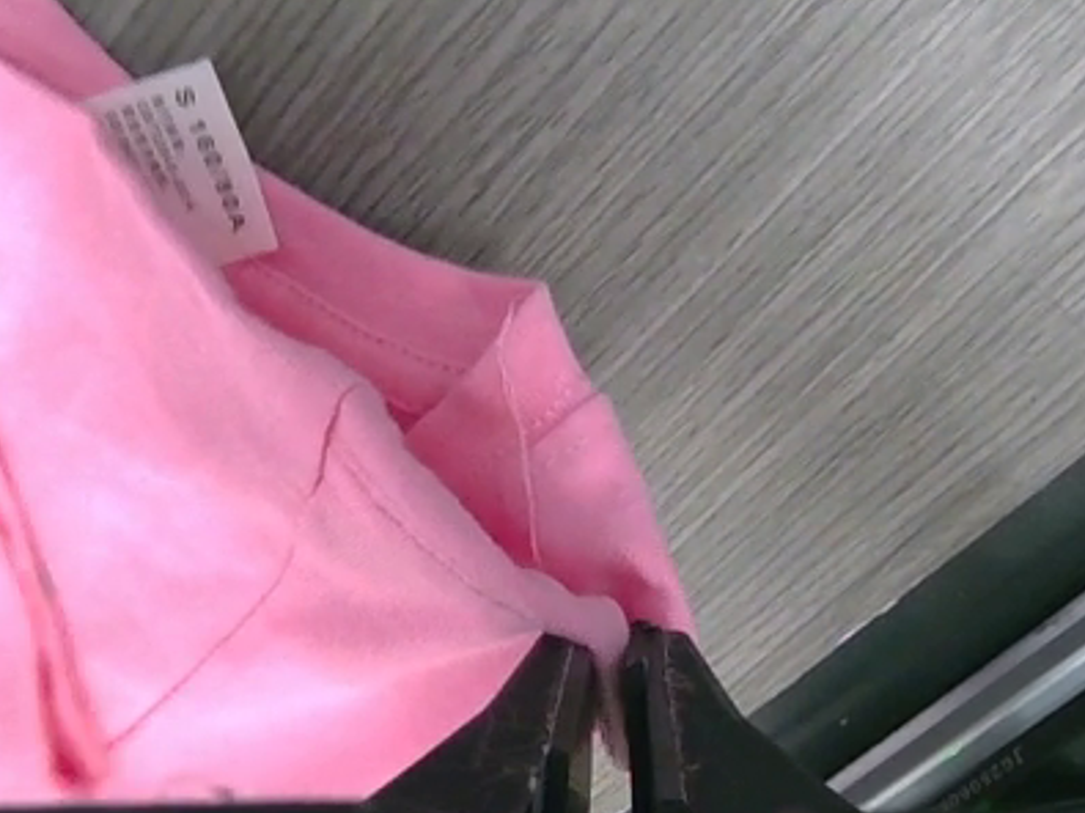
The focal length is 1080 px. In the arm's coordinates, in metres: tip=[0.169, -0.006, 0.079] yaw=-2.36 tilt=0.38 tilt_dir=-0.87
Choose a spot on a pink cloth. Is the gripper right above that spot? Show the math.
Pink cloth: pixel (113, 531)
Spot straight below the gripper: (617, 628)
Gap right in the picture ≈ -0.086 m
Gap up in the picture ≈ -0.003 m
Picture right, in the arm's axes = (cos(yaw), sin(yaw)) = (cos(-2.36), sin(-2.36)) = (-0.710, -0.704)
Picture up, in the arm's axes = (-sin(yaw), cos(yaw)) = (0.704, -0.710)
Move = gap right × picture right + gap up × picture up = -0.086 × (-0.710, -0.704) + (-0.003) × (0.704, -0.710) = (0.059, 0.063) m
New position = tip + move = (0.169, -0.006) + (0.059, 0.063) = (0.228, 0.057) m
Distance to move = √(0.059² + 0.063²) = 0.086 m
Lined up (within 0.02 m)? 0.086 ≥ 0.02, so no
